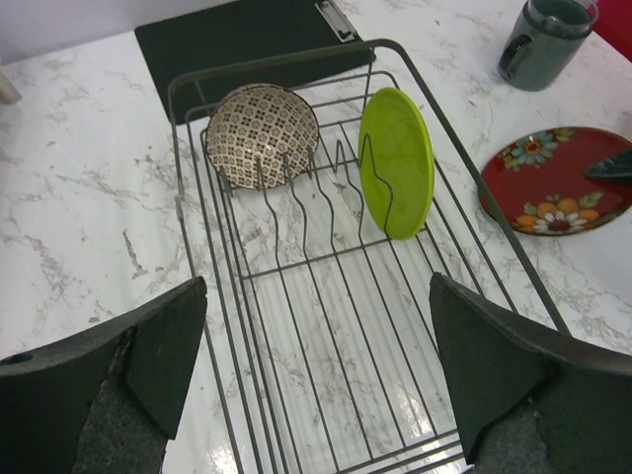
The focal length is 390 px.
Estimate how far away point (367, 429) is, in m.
0.354
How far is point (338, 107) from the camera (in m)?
0.524
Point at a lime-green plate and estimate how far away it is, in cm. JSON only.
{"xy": [395, 163], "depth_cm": 37.8}
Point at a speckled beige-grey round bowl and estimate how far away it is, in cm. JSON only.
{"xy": [262, 133], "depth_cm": 44.0}
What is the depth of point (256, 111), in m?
0.418
